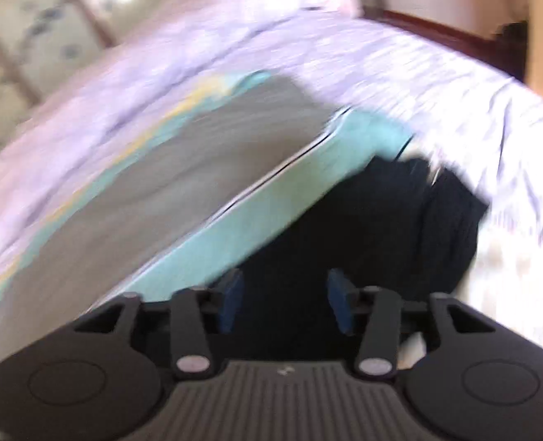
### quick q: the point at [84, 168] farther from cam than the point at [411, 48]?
yes

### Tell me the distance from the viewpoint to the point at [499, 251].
~7.2 inches

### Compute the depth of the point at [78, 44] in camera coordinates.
~53.2 inches

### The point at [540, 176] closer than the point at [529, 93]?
yes

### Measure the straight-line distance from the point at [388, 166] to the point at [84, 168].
~24.2 inches

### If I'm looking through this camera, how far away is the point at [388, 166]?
~10.7 inches

